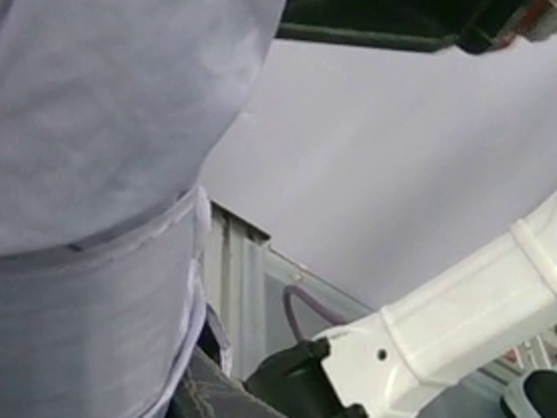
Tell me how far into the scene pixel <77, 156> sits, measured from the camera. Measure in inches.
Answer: Close to 3 in.
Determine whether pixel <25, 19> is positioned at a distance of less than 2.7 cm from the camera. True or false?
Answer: false
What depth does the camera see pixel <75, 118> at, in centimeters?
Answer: I'd say 7 cm.
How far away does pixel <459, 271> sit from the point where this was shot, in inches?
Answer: The depth is 21 in.
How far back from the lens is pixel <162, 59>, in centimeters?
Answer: Pixel <162, 59> sits about 7 cm away.
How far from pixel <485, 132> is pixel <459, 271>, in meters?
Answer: Around 0.32 m, point to point.
